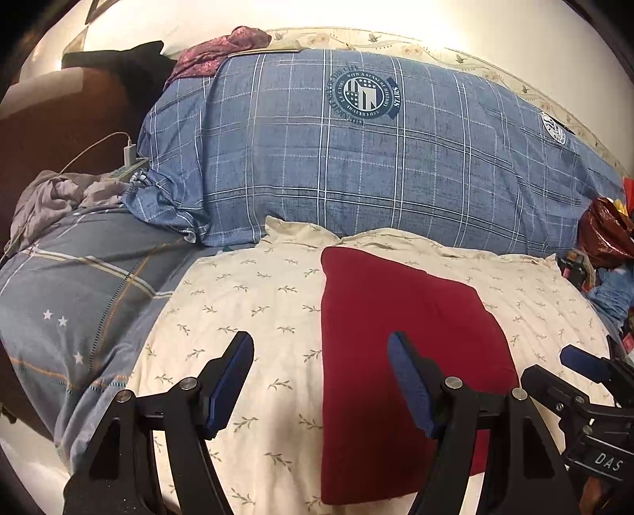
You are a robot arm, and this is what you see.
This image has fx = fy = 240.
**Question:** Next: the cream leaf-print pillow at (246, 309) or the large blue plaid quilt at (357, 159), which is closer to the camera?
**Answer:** The cream leaf-print pillow

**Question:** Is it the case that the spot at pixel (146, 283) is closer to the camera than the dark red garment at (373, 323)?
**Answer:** Nope

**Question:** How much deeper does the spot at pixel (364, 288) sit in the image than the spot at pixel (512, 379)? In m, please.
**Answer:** 0.100m

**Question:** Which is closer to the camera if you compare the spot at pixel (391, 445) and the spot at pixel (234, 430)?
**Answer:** The spot at pixel (391, 445)

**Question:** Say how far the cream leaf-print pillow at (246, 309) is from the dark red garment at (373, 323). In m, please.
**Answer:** 0.170m

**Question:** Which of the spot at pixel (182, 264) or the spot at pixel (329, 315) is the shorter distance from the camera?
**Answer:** The spot at pixel (329, 315)

